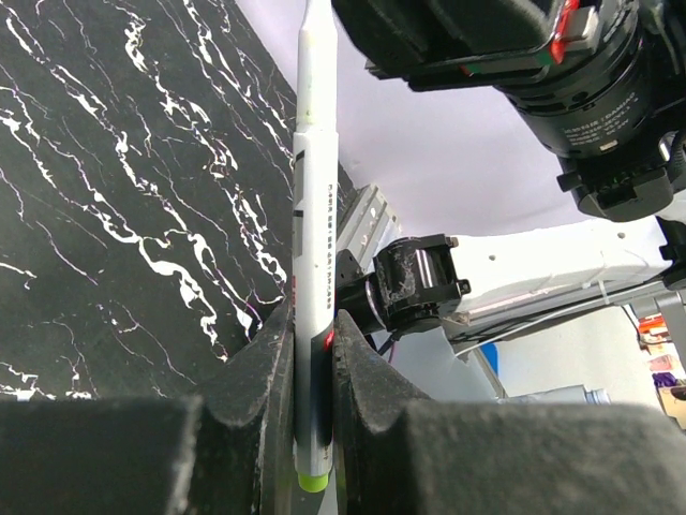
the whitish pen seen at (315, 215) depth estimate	0.102 metres.
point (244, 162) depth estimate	0.491 metres.
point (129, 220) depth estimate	0.341 metres.
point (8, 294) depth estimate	0.253 metres.
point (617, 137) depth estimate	0.226 metres.
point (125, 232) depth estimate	0.335 metres.
